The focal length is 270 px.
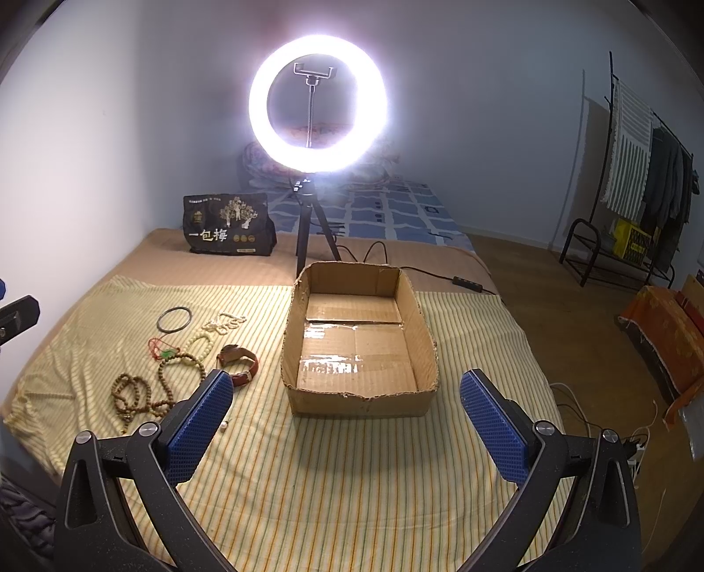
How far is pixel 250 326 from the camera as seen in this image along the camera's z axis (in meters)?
0.413

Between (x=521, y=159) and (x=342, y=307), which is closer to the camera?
(x=342, y=307)

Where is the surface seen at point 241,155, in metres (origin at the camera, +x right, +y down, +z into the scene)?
(-0.531, -0.691, 1.175)

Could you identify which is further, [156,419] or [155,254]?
[155,254]

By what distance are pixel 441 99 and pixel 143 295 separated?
5.678 feet

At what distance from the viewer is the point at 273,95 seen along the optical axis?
398mm

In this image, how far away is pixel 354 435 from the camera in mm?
273

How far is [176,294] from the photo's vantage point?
1.525ft

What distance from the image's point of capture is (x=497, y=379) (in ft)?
1.109

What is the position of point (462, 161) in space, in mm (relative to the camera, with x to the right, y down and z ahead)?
(739, -838, 1474)

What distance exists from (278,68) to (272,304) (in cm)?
43.2

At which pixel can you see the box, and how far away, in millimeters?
[419,322], 363 millimeters

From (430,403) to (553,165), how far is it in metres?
2.009

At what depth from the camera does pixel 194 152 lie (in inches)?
31.98

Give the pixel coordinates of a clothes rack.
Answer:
(637, 198)

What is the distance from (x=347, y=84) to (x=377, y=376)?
0.449m

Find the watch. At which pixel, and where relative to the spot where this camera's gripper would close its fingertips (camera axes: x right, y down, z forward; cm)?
(240, 365), offset (-14.9, 6.5, 21.6)

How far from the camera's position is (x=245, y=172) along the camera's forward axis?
117.8 cm

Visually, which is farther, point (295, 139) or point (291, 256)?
point (291, 256)

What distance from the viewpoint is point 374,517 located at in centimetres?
19.4
